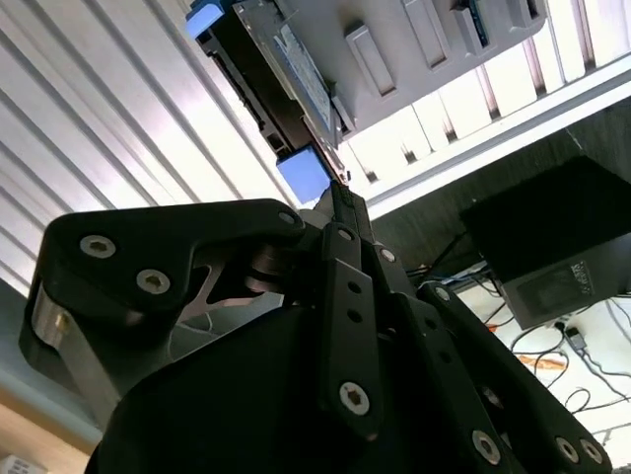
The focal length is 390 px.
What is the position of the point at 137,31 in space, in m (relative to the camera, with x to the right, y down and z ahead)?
(-0.139, -0.160, 0.303)

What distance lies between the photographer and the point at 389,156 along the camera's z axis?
0.358 metres

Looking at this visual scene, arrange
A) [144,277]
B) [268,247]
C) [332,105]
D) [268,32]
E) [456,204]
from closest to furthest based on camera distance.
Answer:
[144,277]
[268,247]
[268,32]
[332,105]
[456,204]

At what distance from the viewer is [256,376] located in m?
0.069

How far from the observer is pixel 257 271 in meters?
0.109

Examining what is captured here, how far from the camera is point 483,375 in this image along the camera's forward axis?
97 millimetres

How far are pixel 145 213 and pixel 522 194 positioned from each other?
1.330m

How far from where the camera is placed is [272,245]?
4.17 inches

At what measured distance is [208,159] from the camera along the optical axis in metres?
0.361

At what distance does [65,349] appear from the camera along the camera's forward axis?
76 mm

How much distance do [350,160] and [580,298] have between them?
99.1 centimetres

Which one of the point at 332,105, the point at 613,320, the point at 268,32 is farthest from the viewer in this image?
the point at 613,320

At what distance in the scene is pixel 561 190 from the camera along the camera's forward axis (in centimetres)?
113.7

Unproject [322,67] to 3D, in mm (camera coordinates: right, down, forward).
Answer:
(7, -132, 307)

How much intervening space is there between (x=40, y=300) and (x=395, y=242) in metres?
1.372

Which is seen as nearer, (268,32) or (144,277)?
(144,277)

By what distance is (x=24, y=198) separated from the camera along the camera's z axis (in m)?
0.382

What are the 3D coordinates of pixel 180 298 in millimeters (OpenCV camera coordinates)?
(-25, 12, 74)

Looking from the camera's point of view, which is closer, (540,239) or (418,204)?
(540,239)

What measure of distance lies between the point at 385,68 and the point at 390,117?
4.5 centimetres

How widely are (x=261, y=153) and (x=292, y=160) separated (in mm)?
173

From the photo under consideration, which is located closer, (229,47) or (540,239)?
(229,47)

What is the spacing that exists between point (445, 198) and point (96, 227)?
1320mm
